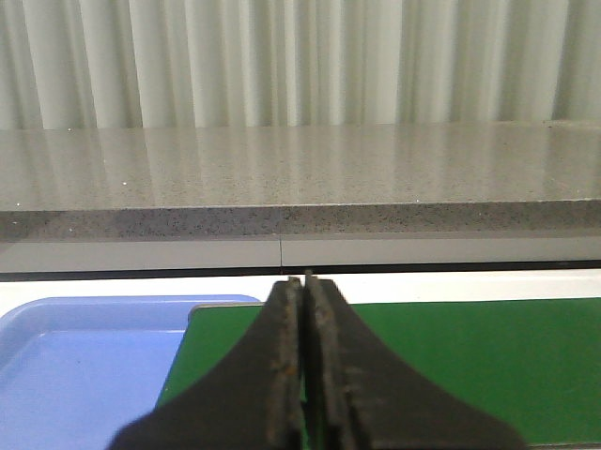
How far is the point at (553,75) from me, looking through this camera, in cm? 100.6 cm
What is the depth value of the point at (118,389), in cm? 39.5 cm
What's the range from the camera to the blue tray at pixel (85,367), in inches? 16.7 in
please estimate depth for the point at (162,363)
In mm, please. 425 mm
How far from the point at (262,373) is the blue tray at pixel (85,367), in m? 0.419 m
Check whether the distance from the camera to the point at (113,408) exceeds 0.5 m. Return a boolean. false
